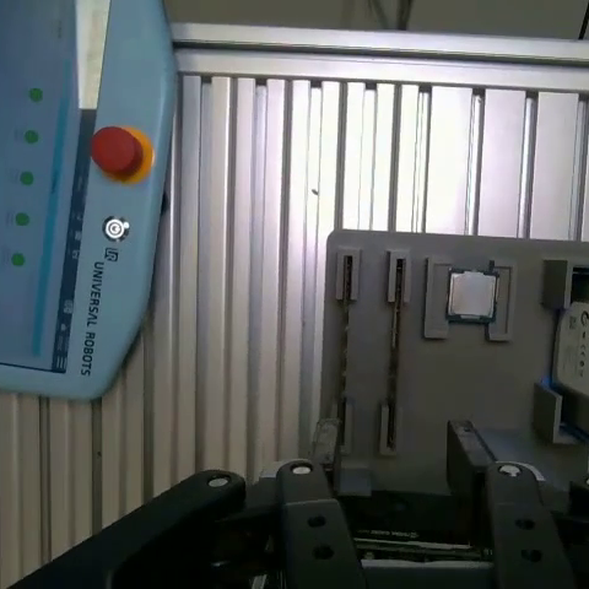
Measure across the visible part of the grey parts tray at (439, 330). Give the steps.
Physical size ~ 16.9 cm
Edge pixels: (323, 360), (548, 370)
Apparent size = sqrt((548 - 323)**2 + (370 - 360)**2) = 225 px
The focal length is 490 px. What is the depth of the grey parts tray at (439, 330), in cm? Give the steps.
Distance = focal length * physical size / apparent size = 490 * 16.9 / 225 = 36.8 cm
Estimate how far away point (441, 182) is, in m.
0.357
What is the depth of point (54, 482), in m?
0.372
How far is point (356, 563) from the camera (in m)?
0.077
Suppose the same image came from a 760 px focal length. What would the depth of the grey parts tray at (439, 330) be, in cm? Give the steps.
Distance = focal length * physical size / apparent size = 760 * 16.9 / 225 = 57.1 cm
